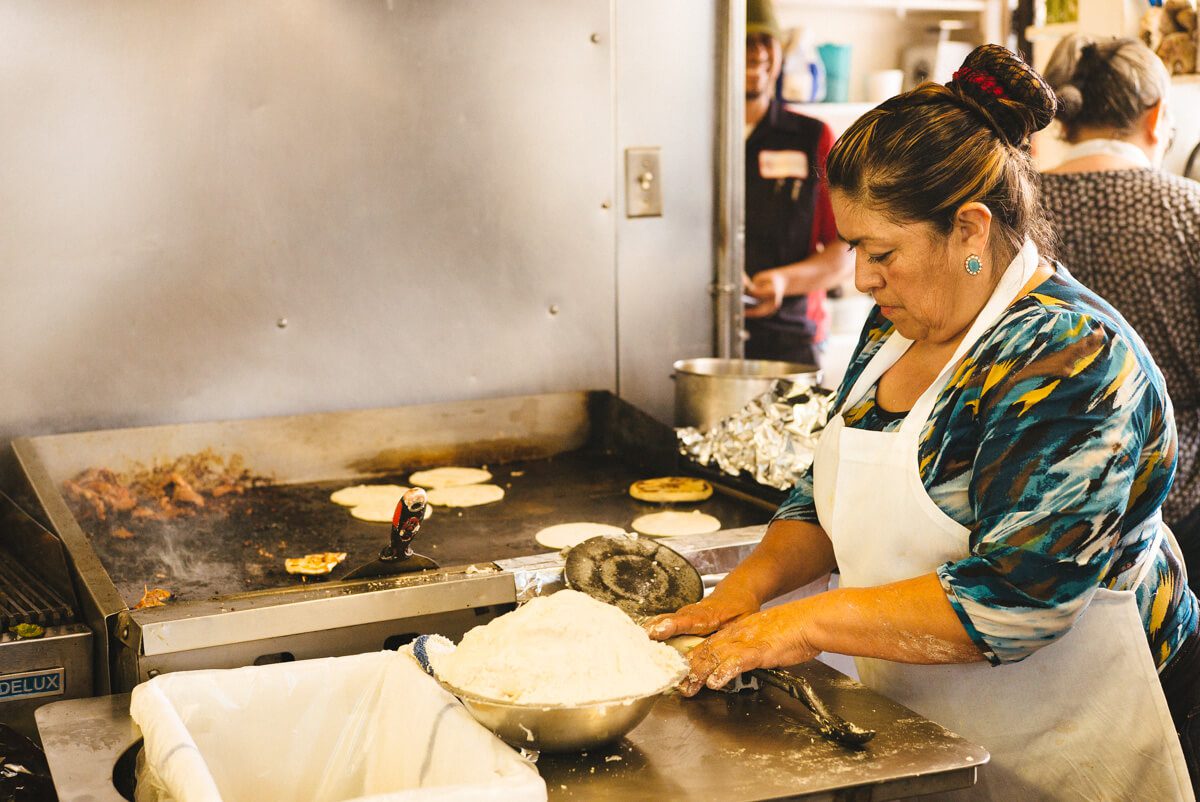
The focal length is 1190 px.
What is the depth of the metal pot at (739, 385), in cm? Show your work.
Endpoints: (672, 381), (818, 381)
Physical size ≈ 36.8 cm
Apparent size = 818 − 672 = 146 px
Distance from the camera = focal length × physical size ÷ apparent size = 1190 × 36.8 ÷ 146 = 299.9 cm
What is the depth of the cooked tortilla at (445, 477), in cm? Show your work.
Endpoints: (408, 481), (491, 474)
Physical size ≈ 20.3 cm
Apparent size = √((491 − 408)² + (481 − 474)²) = 83 px
Distance from the camera = focal length × physical size ÷ apparent size = 1190 × 20.3 ÷ 83 = 291.0 cm
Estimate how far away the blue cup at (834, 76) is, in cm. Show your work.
Endpoints: (834, 42), (834, 102)
Physical size ≈ 26.1 cm
Apparent size = 102 − 42 = 60 px
Distance from the camera = focal length × physical size ÷ apparent size = 1190 × 26.1 ÷ 60 = 517.6 cm
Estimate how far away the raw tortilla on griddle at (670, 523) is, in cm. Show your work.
Endpoints: (631, 527), (719, 521)
Physical size ≈ 18.9 cm
Apparent size = √((719 − 631)² + (527 − 521)²) = 88 px
Distance from the camera = focal length × physical size ÷ apparent size = 1190 × 18.9 ÷ 88 = 255.6 cm
